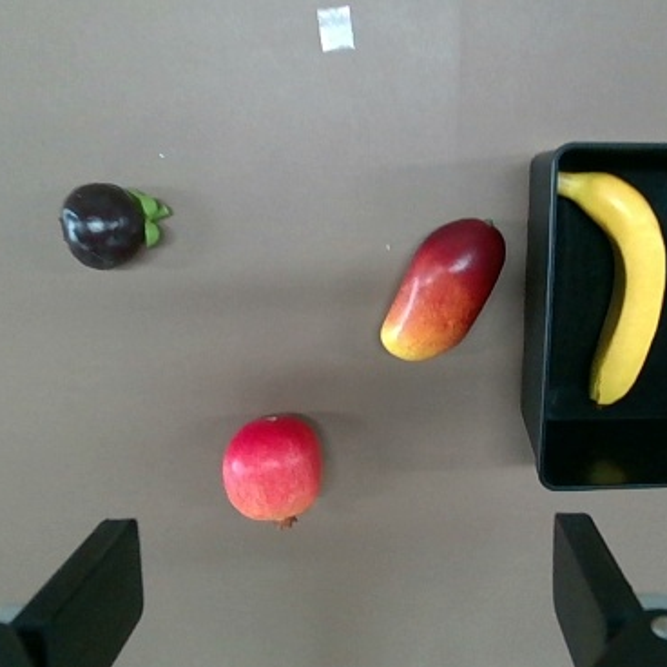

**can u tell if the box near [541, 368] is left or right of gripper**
Right.

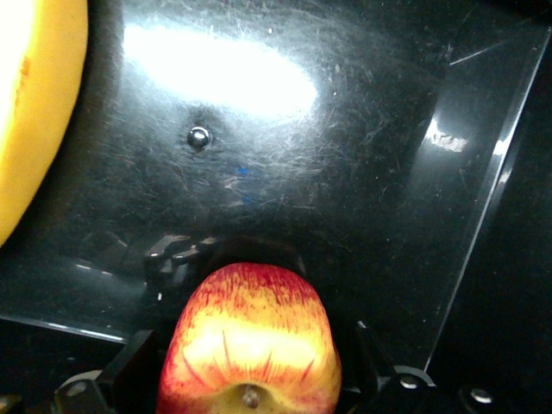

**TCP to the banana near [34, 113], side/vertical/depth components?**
Left by 79 mm, up by 101 mm, back by 35 mm.

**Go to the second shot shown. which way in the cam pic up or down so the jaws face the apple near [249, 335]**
Up.

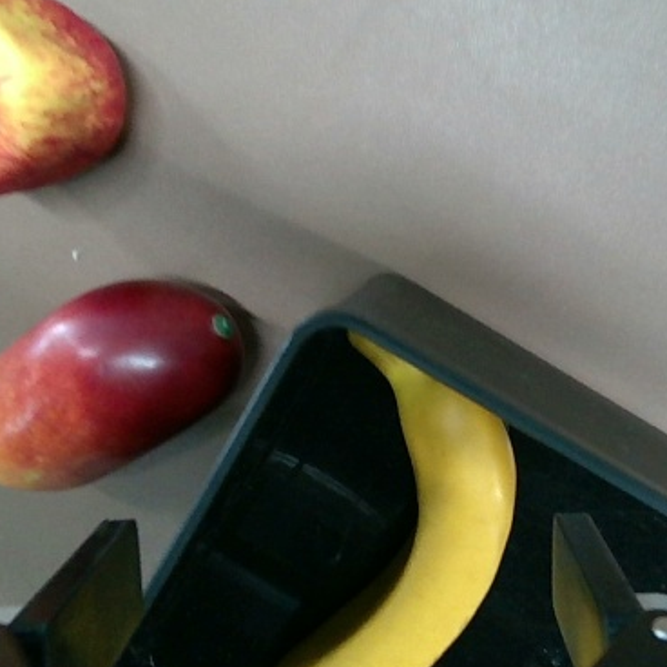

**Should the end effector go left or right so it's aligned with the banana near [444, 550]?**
Right.

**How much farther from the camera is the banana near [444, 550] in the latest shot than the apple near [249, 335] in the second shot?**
146 mm.

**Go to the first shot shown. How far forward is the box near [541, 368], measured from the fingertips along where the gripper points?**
314 mm.

